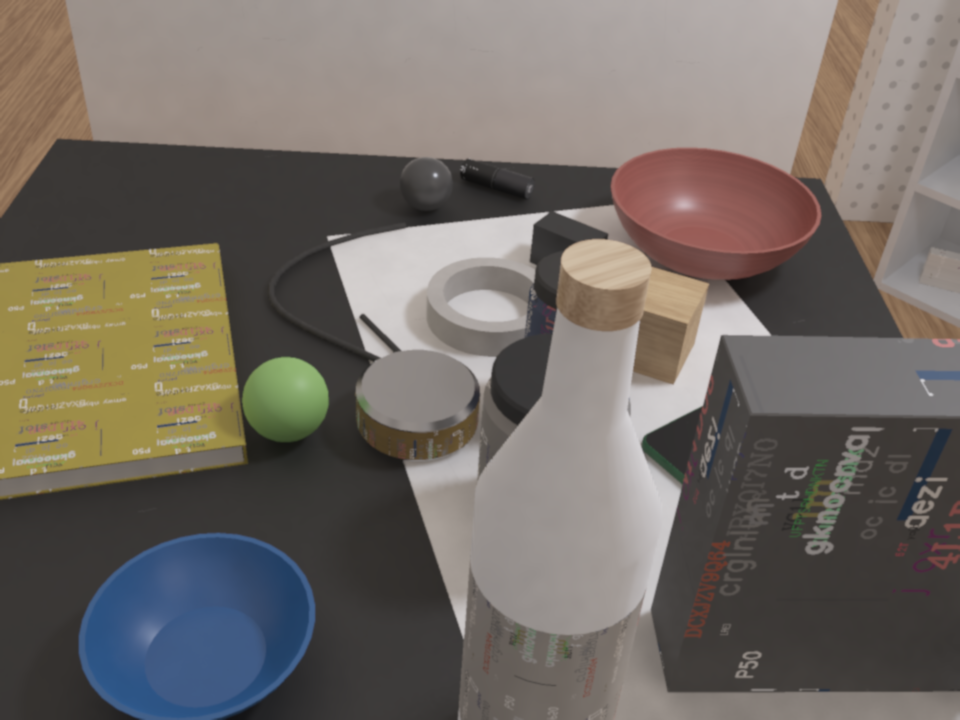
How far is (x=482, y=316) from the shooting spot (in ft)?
2.69

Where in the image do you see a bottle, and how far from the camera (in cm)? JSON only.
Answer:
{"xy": [566, 515], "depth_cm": 37.7}

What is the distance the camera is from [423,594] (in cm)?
60.3

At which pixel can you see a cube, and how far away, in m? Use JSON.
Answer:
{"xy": [668, 325], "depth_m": 0.738}

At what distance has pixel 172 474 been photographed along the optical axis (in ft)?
2.19

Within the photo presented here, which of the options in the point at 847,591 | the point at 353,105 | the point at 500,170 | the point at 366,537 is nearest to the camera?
the point at 847,591

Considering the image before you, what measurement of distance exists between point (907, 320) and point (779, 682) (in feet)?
5.26

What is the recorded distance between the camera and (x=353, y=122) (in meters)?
1.13

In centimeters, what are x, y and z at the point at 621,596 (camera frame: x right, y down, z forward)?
(5.5, 9.3, 40.0)

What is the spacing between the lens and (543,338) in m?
0.60

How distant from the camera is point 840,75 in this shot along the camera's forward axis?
9.578 ft

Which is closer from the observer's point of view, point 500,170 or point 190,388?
point 190,388

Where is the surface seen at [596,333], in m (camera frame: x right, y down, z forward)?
(0.039, -0.009, 0.341)

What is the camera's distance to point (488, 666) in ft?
1.44

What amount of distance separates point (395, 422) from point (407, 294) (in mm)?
195

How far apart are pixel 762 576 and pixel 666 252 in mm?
385

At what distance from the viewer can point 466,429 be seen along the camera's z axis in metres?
0.69

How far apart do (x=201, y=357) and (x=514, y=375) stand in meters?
0.27

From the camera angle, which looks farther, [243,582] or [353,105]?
[353,105]
